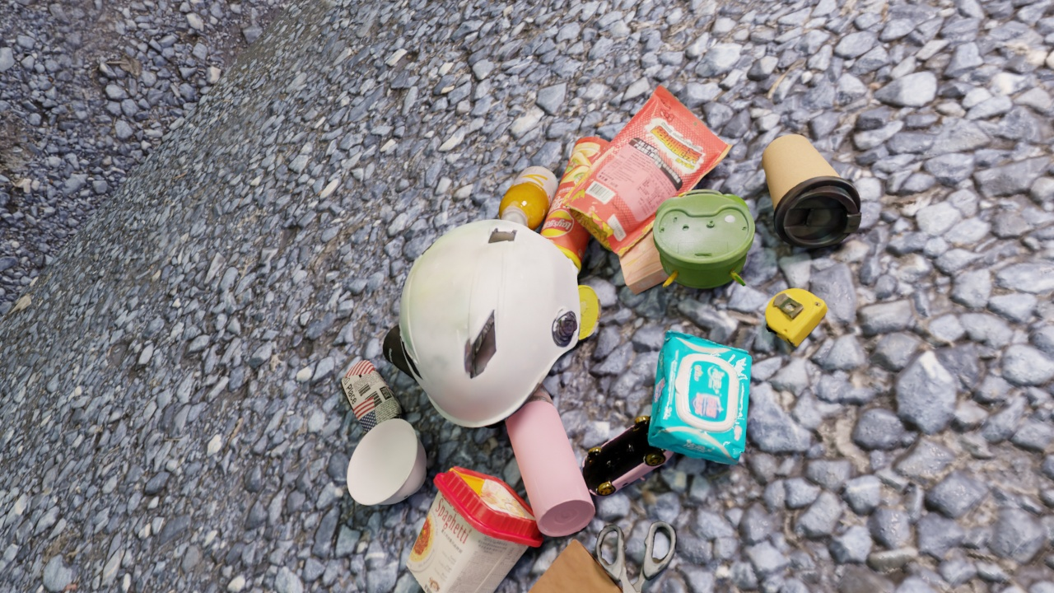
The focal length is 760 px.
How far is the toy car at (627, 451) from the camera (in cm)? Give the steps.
Edge pixels: (591, 492), (658, 447)
Real span: about 8.9 cm
Span in the image = sqrt((658 - 591)^2 + (492 - 447)^2) = 81 px
Depth = focal length * real span / span in the image = 760 * 8.9 / 81 = 83.5 cm
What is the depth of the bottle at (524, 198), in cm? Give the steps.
Edge pixels: (541, 166), (518, 222)
Real span: about 8.7 cm
Span in the image = sqrt((541 - 518)^2 + (222 - 166)^2) = 61 px
Depth = focal length * real span / span in the image = 760 * 8.7 / 61 = 108.4 cm
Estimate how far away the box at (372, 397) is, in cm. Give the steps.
Edge pixels: (354, 363), (383, 421)
Real span: about 9.7 cm
Span in the image = sqrt((383 - 354)^2 + (421 - 363)^2) = 65 px
Depth = focal length * real span / span in the image = 760 * 9.7 / 65 = 113.4 cm
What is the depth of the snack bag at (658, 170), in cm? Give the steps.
Edge pixels: (696, 117), (591, 235)
Real span: about 20.6 cm
Span in the image = sqrt((696 - 591)^2 + (235 - 117)^2) = 158 px
Depth = focal length * real span / span in the image = 760 * 20.6 / 158 = 99.1 cm
